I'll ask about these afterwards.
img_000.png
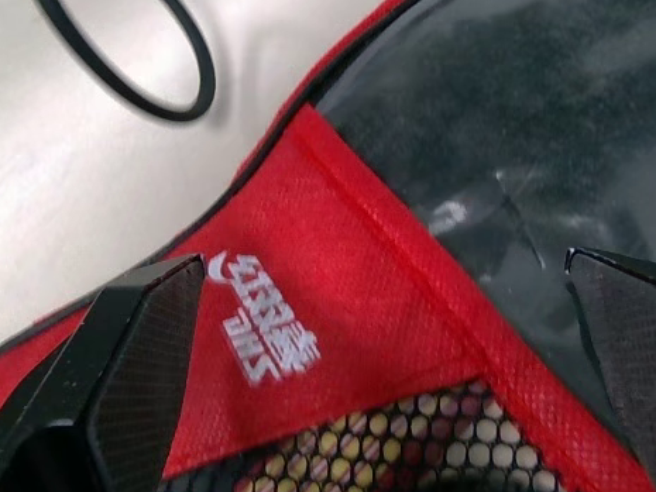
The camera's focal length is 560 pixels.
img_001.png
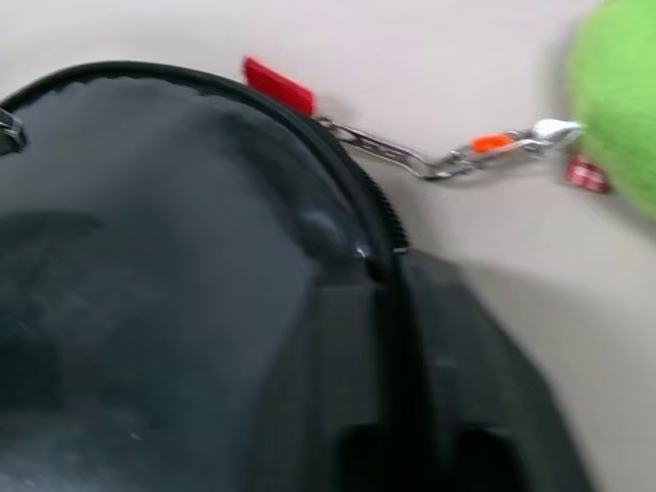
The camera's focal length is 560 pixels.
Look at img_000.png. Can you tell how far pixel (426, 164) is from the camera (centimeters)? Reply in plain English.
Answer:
Judging by eye, pixel (426, 164) is 12.4 cm from the camera.
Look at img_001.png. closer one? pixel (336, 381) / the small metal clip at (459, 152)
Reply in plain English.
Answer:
Depth-wise, of pixel (336, 381) and the small metal clip at (459, 152), the nearer is pixel (336, 381).
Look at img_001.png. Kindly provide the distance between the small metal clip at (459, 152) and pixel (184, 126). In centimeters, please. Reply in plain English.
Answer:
The segment joining the small metal clip at (459, 152) and pixel (184, 126) has a length of 6.6 cm.
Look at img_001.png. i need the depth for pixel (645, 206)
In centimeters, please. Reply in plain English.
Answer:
Pixel (645, 206) lies at roughly 11.6 cm from the camera.
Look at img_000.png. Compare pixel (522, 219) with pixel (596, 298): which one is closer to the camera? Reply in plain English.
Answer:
Of pixel (522, 219) and pixel (596, 298), the shallower in depth is pixel (596, 298).
